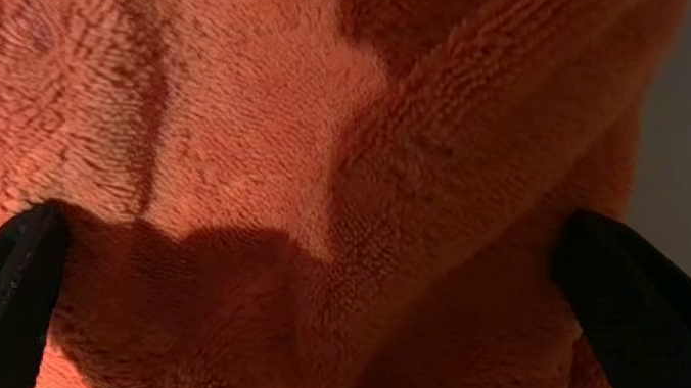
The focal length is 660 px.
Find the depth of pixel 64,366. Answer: About 13.1 centimeters from the camera.
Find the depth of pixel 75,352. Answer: About 12.9 centimeters from the camera.
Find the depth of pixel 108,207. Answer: About 11.6 centimeters from the camera.
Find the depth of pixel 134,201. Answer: About 11.6 centimeters from the camera.
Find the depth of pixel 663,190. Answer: About 17.5 centimeters from the camera.
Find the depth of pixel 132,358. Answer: About 13.1 centimeters from the camera.
